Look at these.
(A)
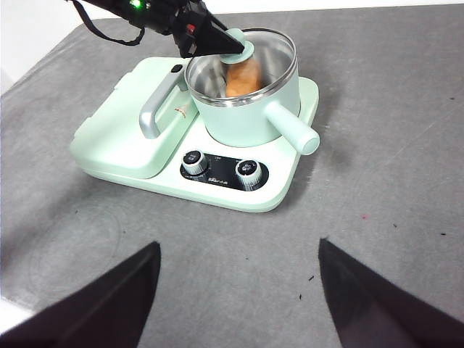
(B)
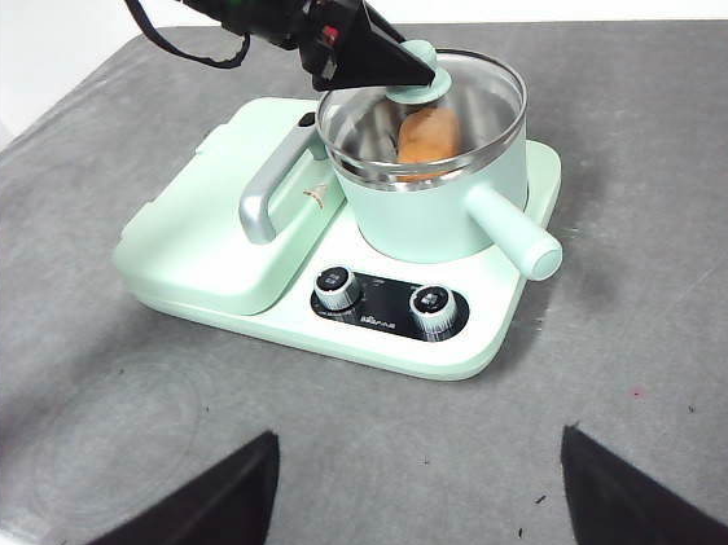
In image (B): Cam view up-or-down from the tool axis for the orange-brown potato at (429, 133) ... up
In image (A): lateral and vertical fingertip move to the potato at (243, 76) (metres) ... right by 0.01 / up by 0.03
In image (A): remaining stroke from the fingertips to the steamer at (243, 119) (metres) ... 0.33
